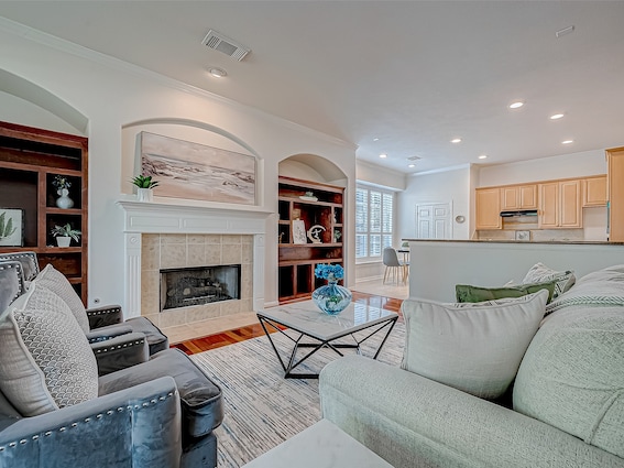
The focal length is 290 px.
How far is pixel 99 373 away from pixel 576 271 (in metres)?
4.23

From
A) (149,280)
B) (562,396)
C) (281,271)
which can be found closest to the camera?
(562,396)

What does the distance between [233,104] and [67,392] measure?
12.2 ft

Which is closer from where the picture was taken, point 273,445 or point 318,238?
point 273,445

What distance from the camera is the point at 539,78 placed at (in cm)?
304

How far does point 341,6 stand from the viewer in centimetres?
219

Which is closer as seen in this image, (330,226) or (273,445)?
(273,445)

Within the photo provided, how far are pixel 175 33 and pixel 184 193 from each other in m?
1.65

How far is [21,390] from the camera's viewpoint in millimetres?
883

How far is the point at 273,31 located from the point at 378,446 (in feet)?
9.70

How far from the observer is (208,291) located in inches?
160

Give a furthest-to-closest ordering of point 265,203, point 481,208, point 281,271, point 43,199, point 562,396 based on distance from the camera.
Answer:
1. point 481,208
2. point 281,271
3. point 265,203
4. point 43,199
5. point 562,396

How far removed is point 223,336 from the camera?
325 cm

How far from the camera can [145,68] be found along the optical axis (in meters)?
3.24

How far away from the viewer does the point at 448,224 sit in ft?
23.4

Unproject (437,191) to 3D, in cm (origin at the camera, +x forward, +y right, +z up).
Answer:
(739, 328, 112)

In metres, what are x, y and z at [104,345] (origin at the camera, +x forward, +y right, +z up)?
(1.53, -1.05, -0.56)

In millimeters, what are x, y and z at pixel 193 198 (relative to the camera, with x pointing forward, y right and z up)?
(3671, -1459, 437)

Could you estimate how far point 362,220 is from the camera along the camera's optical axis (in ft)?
24.0

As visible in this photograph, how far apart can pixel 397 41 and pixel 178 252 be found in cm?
324

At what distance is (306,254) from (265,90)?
294cm

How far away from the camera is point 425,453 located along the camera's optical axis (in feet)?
2.48

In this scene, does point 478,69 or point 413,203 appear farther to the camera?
point 413,203
